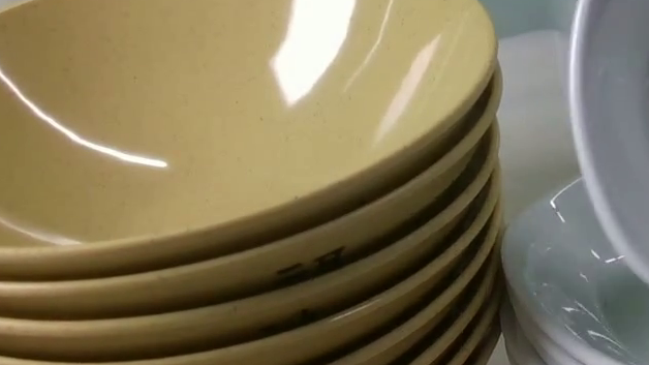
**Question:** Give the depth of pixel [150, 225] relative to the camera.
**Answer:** 15.0 inches.

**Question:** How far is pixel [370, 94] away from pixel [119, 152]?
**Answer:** 4.2 inches.

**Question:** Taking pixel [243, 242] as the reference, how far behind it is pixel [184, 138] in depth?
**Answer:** 6.4 inches.

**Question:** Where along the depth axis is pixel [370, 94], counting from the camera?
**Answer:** 14.9 inches.

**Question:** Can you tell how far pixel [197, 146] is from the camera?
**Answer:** 16.0 inches.

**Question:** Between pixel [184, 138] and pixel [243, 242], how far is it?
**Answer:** 6.7 inches.

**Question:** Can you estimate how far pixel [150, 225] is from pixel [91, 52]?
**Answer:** 3.3 inches.

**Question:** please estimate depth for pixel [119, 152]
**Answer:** 15.8 inches.

